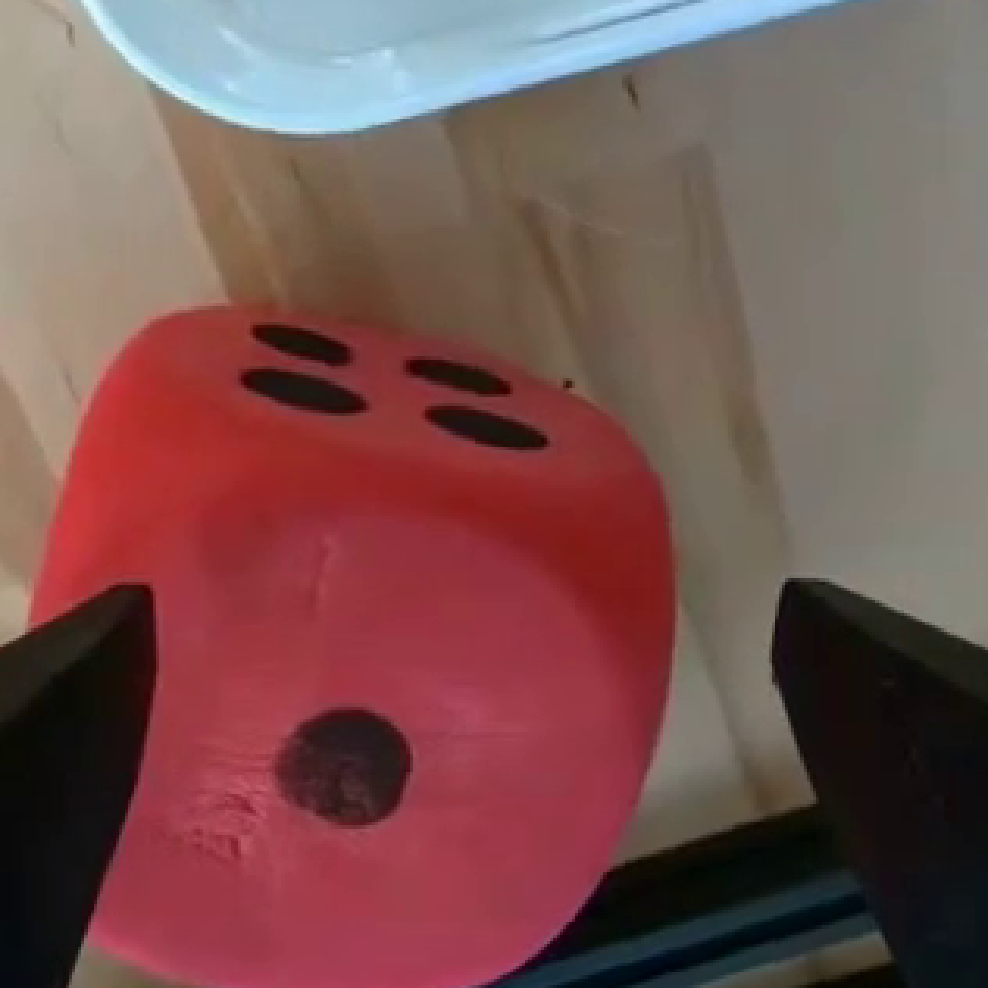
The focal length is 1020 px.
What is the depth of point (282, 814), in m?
0.12
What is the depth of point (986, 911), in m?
0.08
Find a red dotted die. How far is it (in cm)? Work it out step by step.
Location: (361, 689)
Edges: (33, 608), (658, 733)
Apparent size = √((658 - 33)² + (733 - 608)²) = 637 px
True size ≈ 7.6 cm
Depth = focal length × true size / apparent size = 1020 × 7.6 / 637 = 12.2 cm
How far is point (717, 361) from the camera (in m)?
0.19
